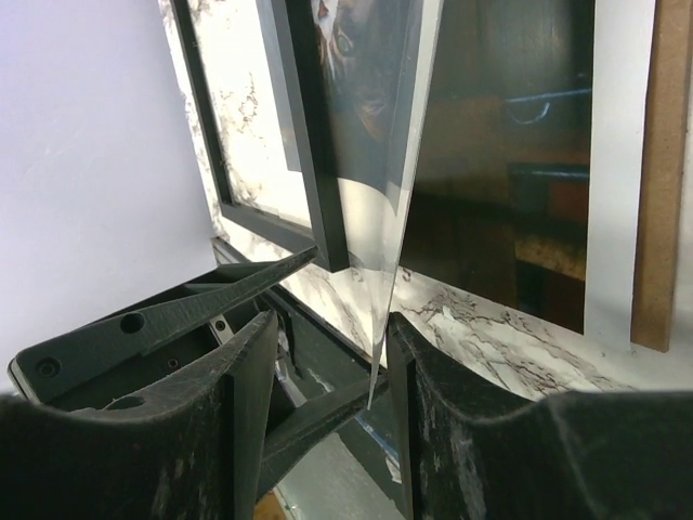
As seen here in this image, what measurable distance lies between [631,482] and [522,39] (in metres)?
0.148

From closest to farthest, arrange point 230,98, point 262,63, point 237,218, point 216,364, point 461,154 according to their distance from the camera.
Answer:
point 216,364 → point 461,154 → point 262,63 → point 230,98 → point 237,218

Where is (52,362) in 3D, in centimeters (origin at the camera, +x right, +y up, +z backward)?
(-11.6, -3.9, -16.3)

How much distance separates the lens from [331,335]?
39.7 cm

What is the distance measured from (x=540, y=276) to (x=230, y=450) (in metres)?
0.128

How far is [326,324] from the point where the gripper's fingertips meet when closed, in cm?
25.7

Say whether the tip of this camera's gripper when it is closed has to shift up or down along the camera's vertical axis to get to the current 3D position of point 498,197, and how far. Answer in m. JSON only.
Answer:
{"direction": "up", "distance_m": 0.046}

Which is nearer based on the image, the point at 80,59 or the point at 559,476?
the point at 559,476

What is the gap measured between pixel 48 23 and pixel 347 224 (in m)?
0.635

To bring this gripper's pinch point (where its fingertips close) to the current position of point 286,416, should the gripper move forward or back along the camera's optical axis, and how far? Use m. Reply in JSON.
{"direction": "forward", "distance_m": 0.053}

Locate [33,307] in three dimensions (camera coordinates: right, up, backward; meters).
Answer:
(-0.523, -0.073, -0.692)

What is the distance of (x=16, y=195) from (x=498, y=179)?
2.462 ft

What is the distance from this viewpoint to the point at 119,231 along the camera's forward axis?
28.64 inches

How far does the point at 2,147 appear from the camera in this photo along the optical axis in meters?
0.625

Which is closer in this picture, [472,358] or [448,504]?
[448,504]

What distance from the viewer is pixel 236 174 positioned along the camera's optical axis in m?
0.520

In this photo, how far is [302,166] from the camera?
294 mm

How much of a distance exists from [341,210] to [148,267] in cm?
59.4

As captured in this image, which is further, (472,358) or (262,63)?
(262,63)

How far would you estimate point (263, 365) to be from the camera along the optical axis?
4.62 inches

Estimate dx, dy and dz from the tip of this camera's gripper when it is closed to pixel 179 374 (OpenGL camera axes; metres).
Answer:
(-0.030, -0.004, 0.060)

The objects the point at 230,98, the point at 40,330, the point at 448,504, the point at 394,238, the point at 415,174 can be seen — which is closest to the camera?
the point at 448,504

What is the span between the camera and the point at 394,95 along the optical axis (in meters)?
0.208

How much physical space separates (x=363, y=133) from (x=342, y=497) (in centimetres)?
44.9

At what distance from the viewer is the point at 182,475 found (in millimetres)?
63

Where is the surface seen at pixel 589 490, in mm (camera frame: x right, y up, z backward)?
(17, -16, -30)

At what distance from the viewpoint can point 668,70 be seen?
10.8cm
